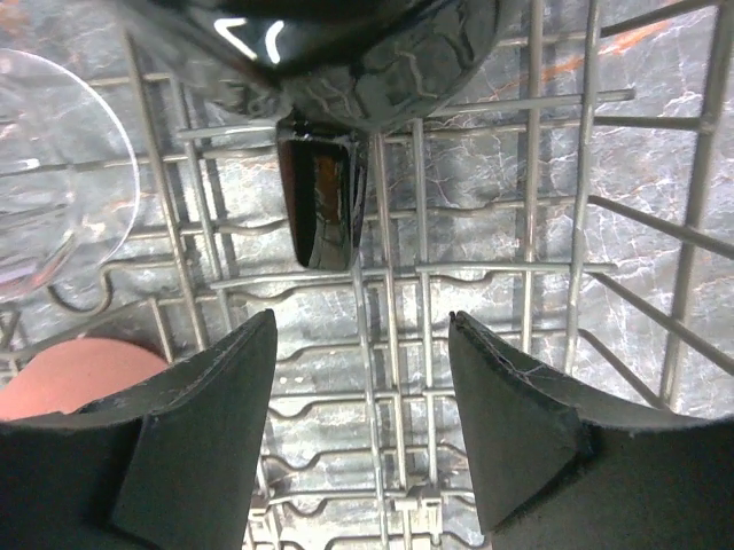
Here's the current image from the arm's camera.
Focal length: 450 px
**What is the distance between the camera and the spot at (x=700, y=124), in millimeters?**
172 mm.

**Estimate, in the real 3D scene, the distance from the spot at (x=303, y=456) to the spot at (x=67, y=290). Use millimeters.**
134 mm.

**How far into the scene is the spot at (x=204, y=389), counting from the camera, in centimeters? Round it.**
9 cm.

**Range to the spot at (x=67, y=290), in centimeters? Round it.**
19 cm.

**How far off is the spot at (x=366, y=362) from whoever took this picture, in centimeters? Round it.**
21 cm.

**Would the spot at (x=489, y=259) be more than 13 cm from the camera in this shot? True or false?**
True.

